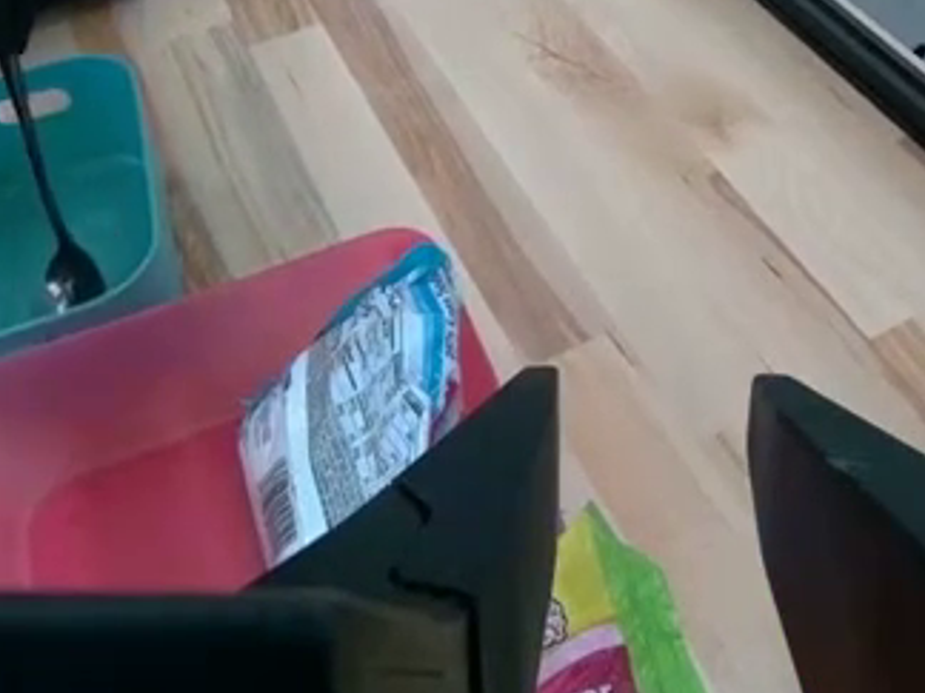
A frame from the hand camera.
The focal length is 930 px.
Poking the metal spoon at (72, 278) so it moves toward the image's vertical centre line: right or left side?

left

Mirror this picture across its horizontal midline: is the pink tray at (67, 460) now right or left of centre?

left

